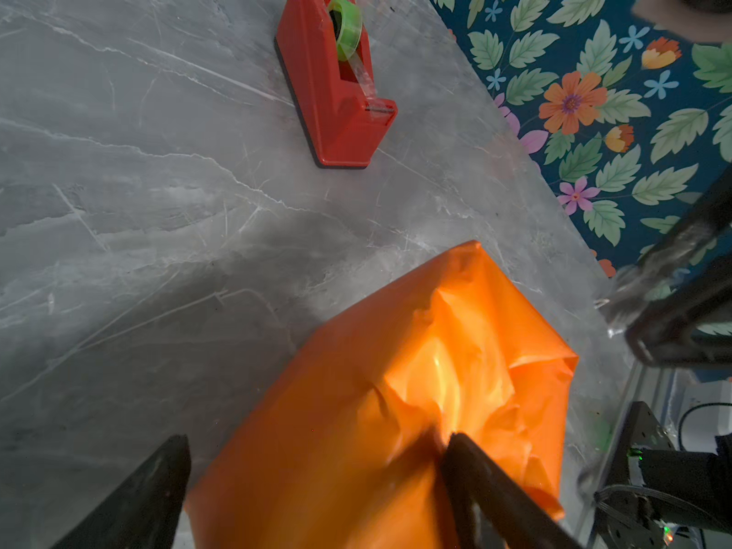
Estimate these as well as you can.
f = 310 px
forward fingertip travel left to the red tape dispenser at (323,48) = 0.231 metres.
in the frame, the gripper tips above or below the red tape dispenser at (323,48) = Below.
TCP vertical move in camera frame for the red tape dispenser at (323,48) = Up.
